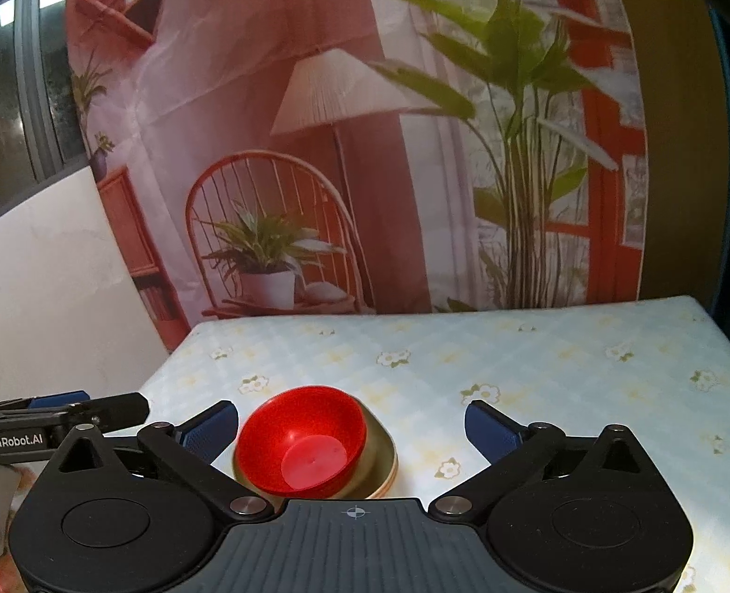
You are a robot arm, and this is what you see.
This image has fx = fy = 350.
The Euclidean distance from the spot at pixel (379, 128) to the plates at (384, 461) measures 18.1 inches.
From where the picture was taken, the plates at (384, 461) is about 11.1 inches away.
Looking through the camera, the spot at pixel (379, 128) is about 19.7 inches away.
The real-world distance between the spot at pixel (326, 295) and the spot at pixel (479, 357) is approximately 14.1 inches.
The depth of the spot at pixel (326, 295) is 27.5 inches.
The distance between the lens and the spot at pixel (291, 71) is 18.9 inches.
The spot at pixel (151, 437) lies at roughly 2.9 inches from the camera.
